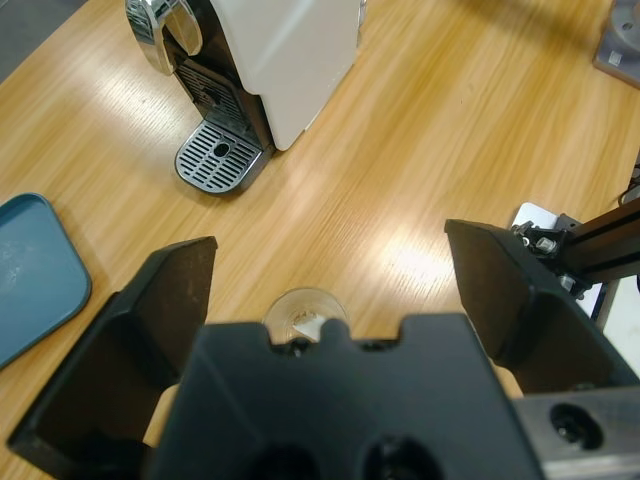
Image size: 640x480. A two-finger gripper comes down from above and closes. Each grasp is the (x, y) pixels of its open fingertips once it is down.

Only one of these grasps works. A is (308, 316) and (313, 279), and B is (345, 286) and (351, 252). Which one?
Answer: A

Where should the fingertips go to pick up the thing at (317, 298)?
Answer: [[304, 279], [307, 314]]

